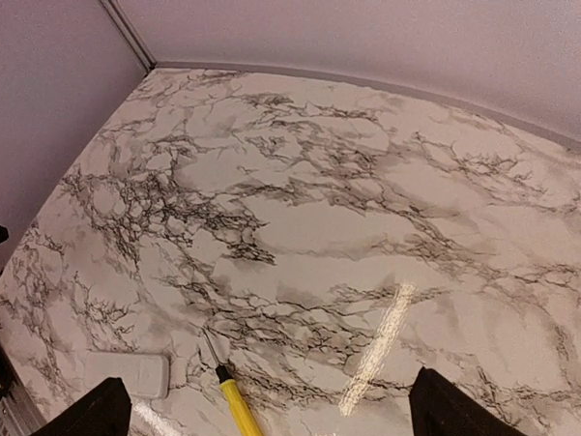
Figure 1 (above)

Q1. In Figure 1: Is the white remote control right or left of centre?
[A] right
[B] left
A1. [B]

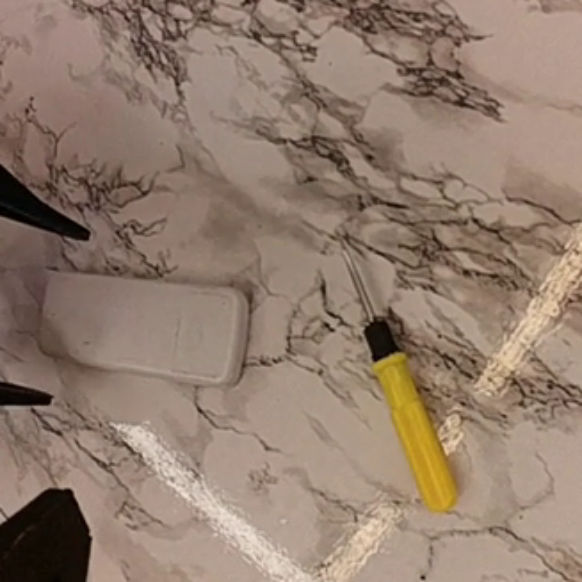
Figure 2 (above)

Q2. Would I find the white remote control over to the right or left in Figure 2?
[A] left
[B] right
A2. [A]

